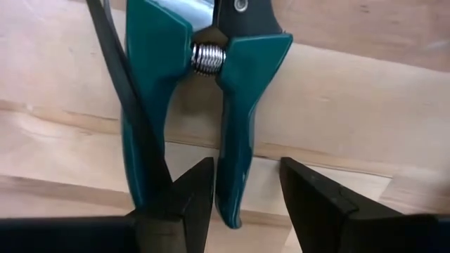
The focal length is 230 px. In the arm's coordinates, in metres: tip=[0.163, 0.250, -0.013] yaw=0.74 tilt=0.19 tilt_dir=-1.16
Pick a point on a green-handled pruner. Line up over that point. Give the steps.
Green-handled pruner: pixel (164, 55)
Going straight down, the gripper lands at: (251, 165)
Error right in the image ≈ -0.029 m
Error up in the image ≈ 0.055 m
Image right, in the arm's axes = (cos(yaw), sin(yaw)) = (cos(0.74), sin(0.74)) = (0.738, 0.674)
Image up, in the arm's axes = (-sin(yaw), cos(yaw)) = (-0.674, 0.738)
Move = error right × image right + error up × image up = -0.029 × (0.738, 0.674) + 0.055 × (-0.674, 0.738) = (-0.058, 0.021) m
Target = tip + move = (0.163, 0.250) + (-0.058, 0.021) = (0.105, 0.271) m
Length of the move = √((-0.058)² + 0.021²) = 0.062 m
Already lined up (within 0.02 m)? 0.062 ≥ 0.02, so no
